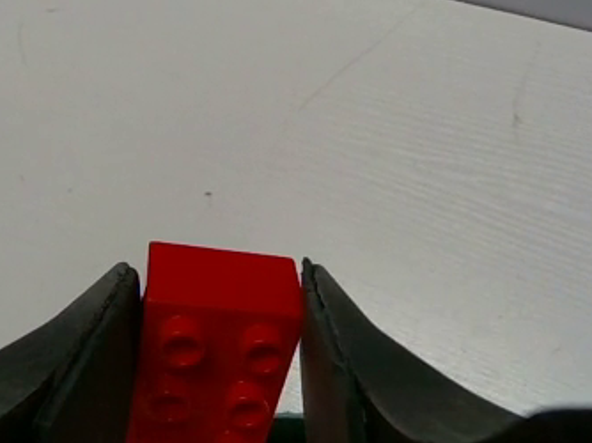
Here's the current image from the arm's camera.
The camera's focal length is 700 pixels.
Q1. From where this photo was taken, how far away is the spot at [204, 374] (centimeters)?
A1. 14.3

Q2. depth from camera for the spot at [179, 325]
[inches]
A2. 5.2

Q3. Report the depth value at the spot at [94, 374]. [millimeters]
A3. 98

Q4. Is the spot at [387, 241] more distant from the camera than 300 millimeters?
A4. yes

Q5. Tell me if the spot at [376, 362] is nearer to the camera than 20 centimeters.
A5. yes

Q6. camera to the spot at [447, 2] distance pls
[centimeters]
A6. 41.8

